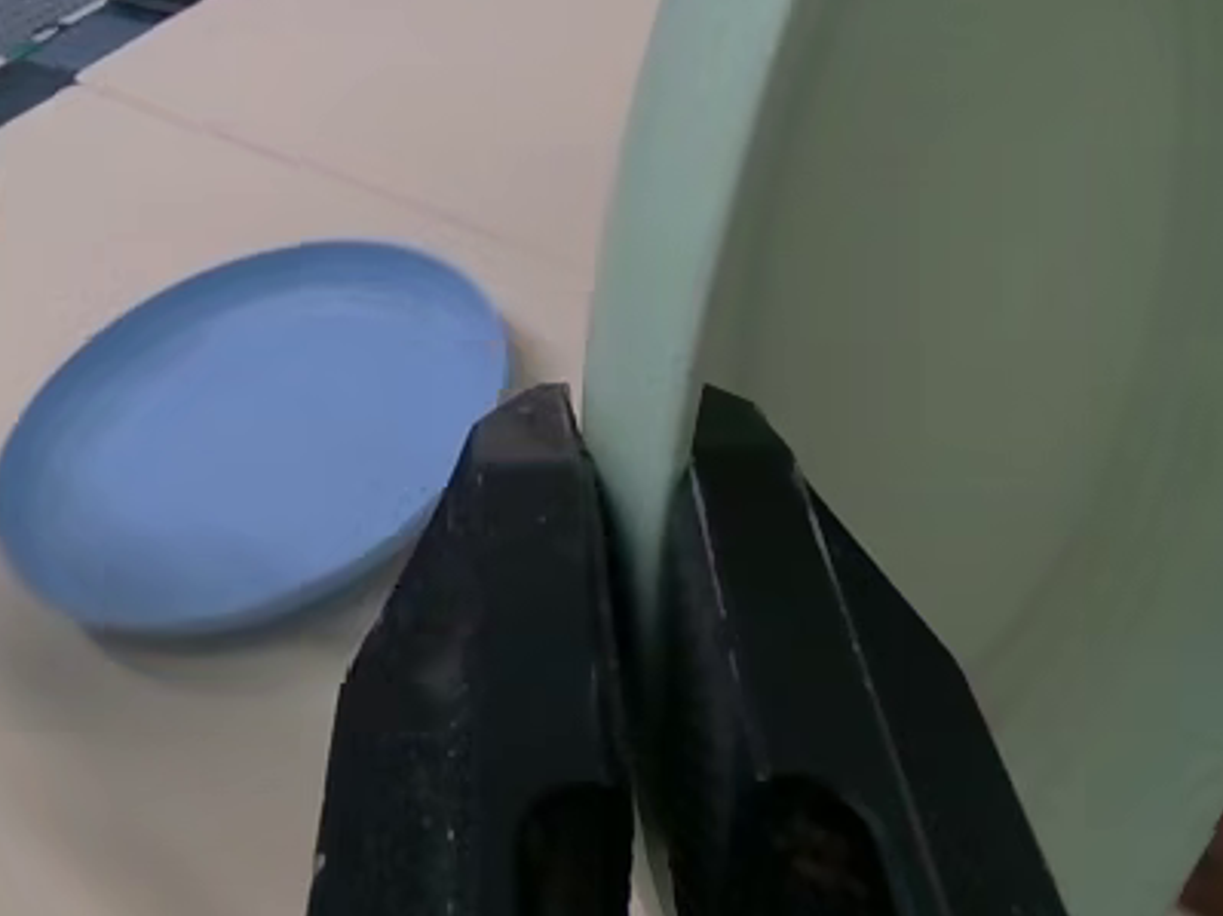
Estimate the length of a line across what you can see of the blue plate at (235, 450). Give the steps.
Actual span ≈ 18.2 cm
Endpoints: (22, 578), (487, 299)
Apparent span = √((487 − 22)² + (578 − 299)²) = 542 px
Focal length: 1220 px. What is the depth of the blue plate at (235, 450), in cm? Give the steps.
Depth = focal length × actual span ÷ apparent span = 1220 × 18.2 ÷ 542 = 41.0 cm
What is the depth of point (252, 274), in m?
0.495
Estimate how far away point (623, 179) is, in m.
0.075
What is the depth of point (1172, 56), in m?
0.157
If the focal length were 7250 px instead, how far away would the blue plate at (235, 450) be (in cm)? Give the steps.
Depth = focal length × actual span ÷ apparent span = 7250 × 18.2 ÷ 542 = 243.5 cm
